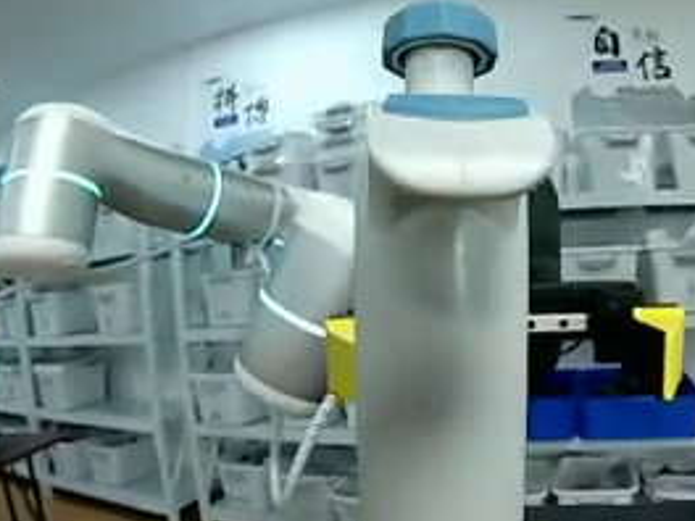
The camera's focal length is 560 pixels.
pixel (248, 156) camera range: 2.32 m
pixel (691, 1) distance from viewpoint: 2.06 m
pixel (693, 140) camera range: 1.61 m
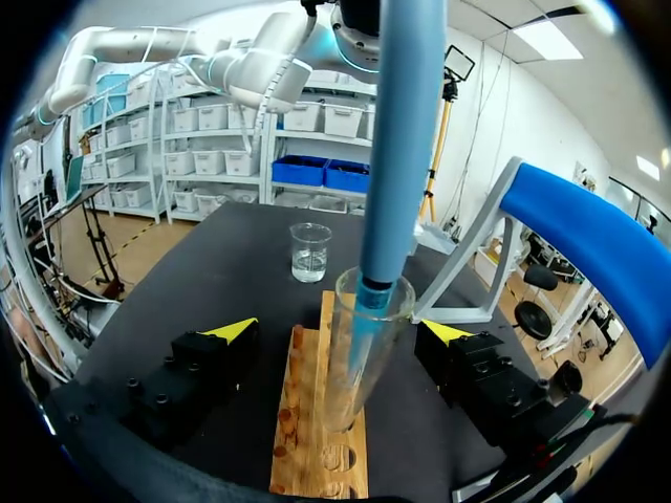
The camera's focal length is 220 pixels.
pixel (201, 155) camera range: 1.58 m
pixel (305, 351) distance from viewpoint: 0.23 m
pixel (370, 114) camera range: 1.41 m
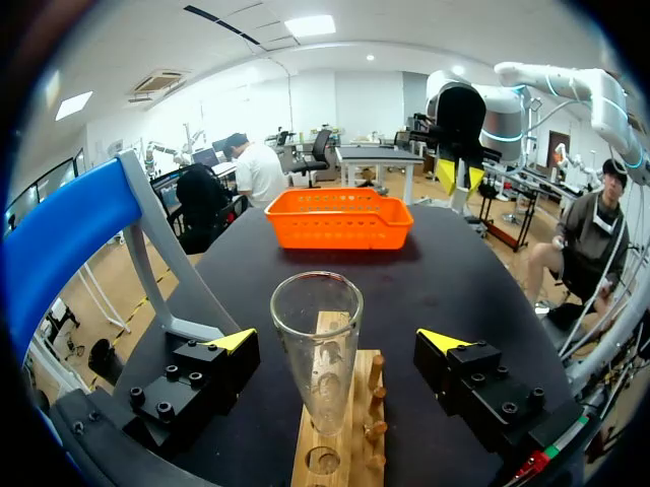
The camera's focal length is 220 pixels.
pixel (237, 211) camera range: 1.25 m
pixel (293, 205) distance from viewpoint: 0.52 m
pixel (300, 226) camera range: 0.42 m
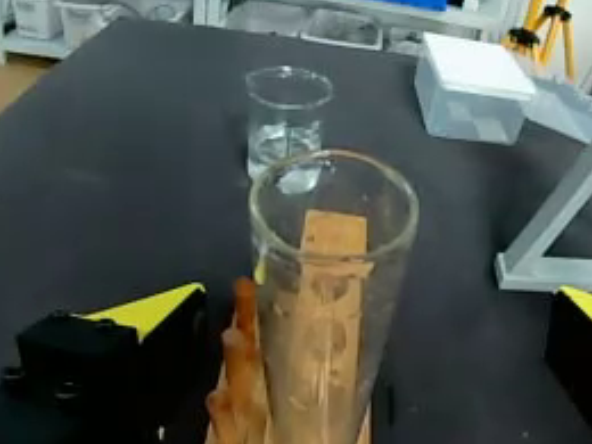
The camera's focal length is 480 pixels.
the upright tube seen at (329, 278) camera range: 0.06 m
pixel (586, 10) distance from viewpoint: 1.90 m
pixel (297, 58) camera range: 0.58 m
